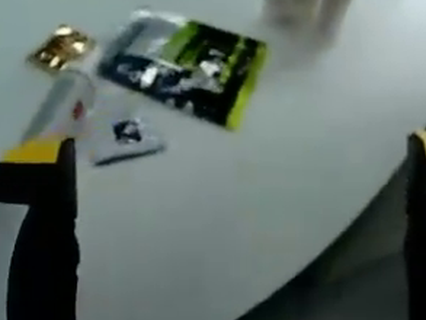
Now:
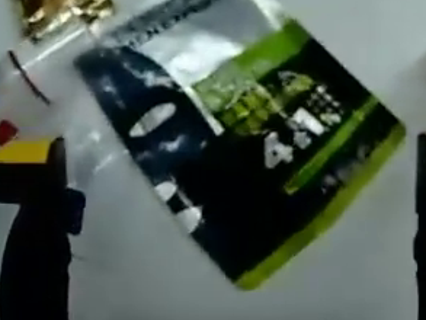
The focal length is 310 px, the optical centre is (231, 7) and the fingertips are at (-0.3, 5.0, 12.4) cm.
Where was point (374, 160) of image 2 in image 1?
[255, 63]
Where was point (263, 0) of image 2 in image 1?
[171, 17]
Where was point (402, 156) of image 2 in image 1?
[270, 58]
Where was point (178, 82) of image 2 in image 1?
[151, 60]
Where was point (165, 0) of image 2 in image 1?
[122, 32]
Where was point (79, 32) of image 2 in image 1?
[89, 57]
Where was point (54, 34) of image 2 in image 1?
[76, 63]
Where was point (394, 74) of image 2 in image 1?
[249, 27]
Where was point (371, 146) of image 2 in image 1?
[251, 58]
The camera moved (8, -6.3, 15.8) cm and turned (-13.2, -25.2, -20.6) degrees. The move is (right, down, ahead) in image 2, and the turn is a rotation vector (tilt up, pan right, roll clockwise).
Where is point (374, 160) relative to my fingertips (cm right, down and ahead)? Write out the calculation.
Match in image 1: (255, 63)
Lens distortion: too large to triangulate
Estimated depth ≈ 13.4 cm
Right of the camera ≈ 7.4 cm
Down from the camera ≈ 7.9 cm
Offset = (right, down, depth) − fingertips = (7.4, 7.9, 13.4) − (-0.3, 5.0, 12.4) = (7.7, 2.9, 1.0) cm
Between the fingers? no
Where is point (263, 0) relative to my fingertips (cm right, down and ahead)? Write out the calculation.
Match in image 1: (171, 17)
Lens distortion: small
Without the rotation = (171, 17) rotated by (13.2, 25.2, 20.6) degrees = (321, -53)
Disparity in x = 321 − 263 = 58 px
Pixels from centre = 321 − 231 = 90 px
Depth = (focal length × move right − pixels from centre × move ahead) / disparity = (310 × 8 − 90 × 15.8) / 58 = (2480 − 1422) / 58 = 1058 / 58 = 18.2 cm
Right of the camera = (x − centre x) × depth / focal length = (263 − 231) × 18.2 / 310 = 1.9 cm
Down from the camera = (y − centre y) × depth / focal length = (0 − 7) × 18.2 / 310 = -0.4 cm
Offset = (right, down, depth) − fingertips = (1.9, -0.4, 18.2) − (-0.3, 5.0, 12.4) = (2.2, -5.4, 5.8) cm
Between the fingers? no
